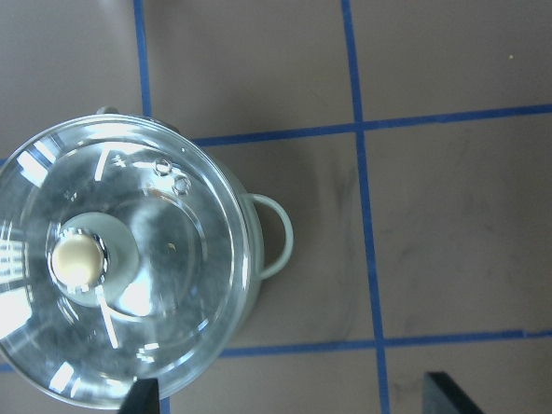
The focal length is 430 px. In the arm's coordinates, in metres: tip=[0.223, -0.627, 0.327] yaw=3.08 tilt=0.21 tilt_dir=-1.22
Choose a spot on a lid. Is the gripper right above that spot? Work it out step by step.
Lid: pixel (111, 266)
Where the gripper would land: (292, 303)
Error right in the picture ≈ -0.129 m
Error up in the picture ≈ 0.044 m
Picture right, in the arm's axes = (cos(yaw), sin(yaw)) = (cos(3.08), sin(3.08)) = (-0.998, 0.062)
Picture up, in the arm's axes = (-sin(yaw), cos(yaw)) = (-0.062, -0.998)
Move = error right · picture right + error up · picture up = -0.129 · (-0.998, 0.062) + 0.044 · (-0.062, -0.998) = (0.126, -0.052) m
Goal = tip + move = (0.223, -0.627) + (0.126, -0.052) = (0.349, -0.679) m
Length of the move = √(0.126² + (-0.052)²) = 0.136 m
Lined up (within 0.02 m)? 0.136 ≥ 0.02, so no
